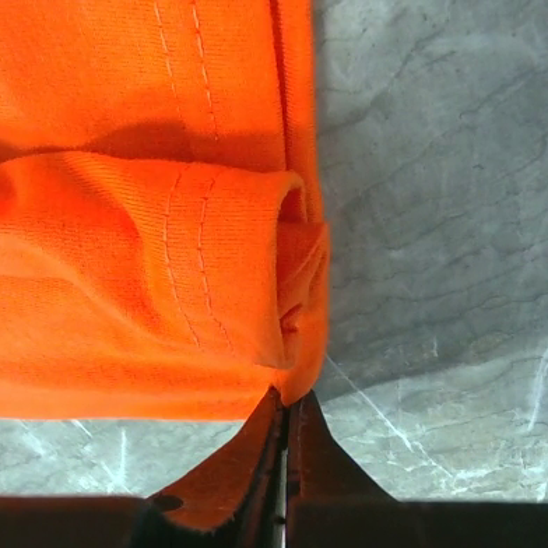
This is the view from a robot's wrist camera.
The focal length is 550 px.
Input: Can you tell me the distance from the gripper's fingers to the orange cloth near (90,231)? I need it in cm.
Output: 7.2
